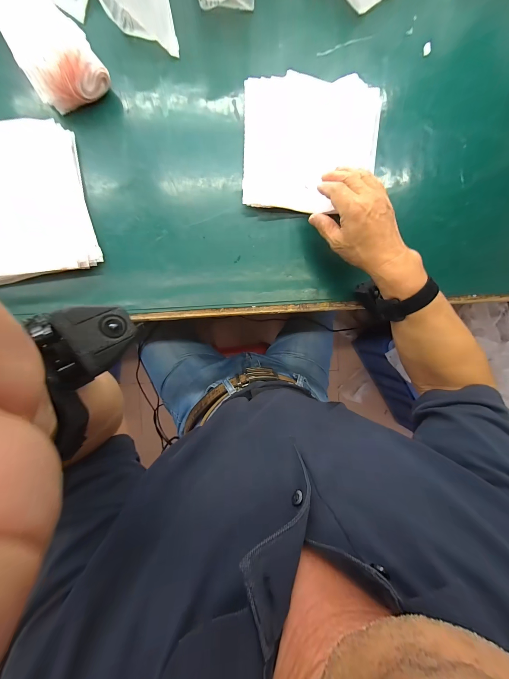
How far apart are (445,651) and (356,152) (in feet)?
1.66

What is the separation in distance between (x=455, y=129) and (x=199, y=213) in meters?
0.47

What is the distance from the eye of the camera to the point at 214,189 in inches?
14.20

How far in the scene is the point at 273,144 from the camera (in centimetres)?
36.0

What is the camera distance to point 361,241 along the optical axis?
0.30 m

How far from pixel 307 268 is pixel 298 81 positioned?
281 millimetres

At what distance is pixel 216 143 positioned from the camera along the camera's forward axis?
360 millimetres

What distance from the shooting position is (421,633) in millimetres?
76

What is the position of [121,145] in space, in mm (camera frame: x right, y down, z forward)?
(-198, -289, 347)

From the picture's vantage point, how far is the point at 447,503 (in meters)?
0.20

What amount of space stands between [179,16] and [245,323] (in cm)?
89.3

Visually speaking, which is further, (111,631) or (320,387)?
(320,387)

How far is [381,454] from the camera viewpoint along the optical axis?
0.24 m

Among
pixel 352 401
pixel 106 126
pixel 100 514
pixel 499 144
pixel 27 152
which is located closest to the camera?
pixel 100 514

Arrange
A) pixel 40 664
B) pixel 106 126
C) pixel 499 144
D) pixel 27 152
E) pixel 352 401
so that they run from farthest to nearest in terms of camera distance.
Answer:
pixel 352 401
pixel 499 144
pixel 106 126
pixel 27 152
pixel 40 664

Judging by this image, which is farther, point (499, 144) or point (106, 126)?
point (499, 144)

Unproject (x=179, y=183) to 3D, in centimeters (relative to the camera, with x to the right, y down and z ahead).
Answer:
(-11.2, -23.4, 35.1)

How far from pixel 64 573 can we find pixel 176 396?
39.3 centimetres

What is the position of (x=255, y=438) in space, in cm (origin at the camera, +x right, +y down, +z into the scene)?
(0.1, 11.9, 28.2)

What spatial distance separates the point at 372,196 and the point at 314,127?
0.606 ft

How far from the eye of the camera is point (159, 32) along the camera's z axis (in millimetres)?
319

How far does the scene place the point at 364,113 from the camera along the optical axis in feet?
1.20

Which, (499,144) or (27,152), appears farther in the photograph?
(499,144)
